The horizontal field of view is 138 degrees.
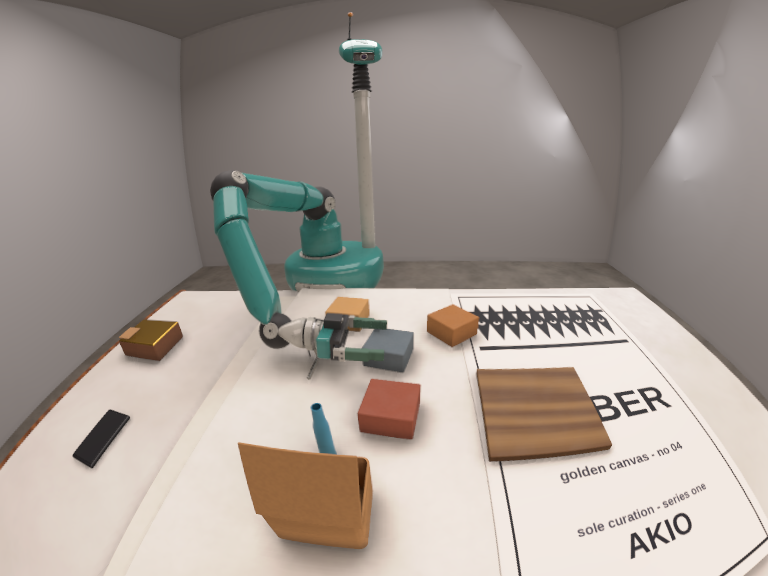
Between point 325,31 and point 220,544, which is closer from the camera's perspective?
point 220,544

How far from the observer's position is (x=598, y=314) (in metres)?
0.794

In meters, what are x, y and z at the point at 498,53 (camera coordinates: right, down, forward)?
(1.175, -2.406, 2.495)

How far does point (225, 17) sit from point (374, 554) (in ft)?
13.781

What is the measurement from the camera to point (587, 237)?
323.8 cm

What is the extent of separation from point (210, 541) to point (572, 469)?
1.756ft

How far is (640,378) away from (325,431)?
26.14 inches

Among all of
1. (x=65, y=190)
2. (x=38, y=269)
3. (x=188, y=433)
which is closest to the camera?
(x=188, y=433)

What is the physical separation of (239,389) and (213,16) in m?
3.811

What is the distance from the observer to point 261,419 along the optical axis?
1.680ft

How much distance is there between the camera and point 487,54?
2.514 metres

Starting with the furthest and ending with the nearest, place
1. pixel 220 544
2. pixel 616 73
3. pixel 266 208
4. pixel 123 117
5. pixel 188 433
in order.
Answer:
pixel 616 73 > pixel 123 117 > pixel 266 208 > pixel 188 433 > pixel 220 544

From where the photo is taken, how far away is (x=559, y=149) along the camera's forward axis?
2.862m

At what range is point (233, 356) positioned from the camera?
72.7 cm

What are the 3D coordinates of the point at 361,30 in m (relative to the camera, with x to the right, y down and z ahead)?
(-0.228, -2.614, 2.484)

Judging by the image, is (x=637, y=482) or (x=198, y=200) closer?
(x=637, y=482)

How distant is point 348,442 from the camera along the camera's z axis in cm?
47.1

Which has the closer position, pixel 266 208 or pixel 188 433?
pixel 188 433

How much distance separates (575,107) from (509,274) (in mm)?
2049

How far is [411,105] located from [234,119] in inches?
76.06

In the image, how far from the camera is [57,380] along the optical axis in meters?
1.427

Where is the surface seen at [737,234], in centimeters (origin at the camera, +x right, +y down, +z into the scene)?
(270.4, -40.9, 130.9)

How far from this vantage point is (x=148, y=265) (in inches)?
104.05
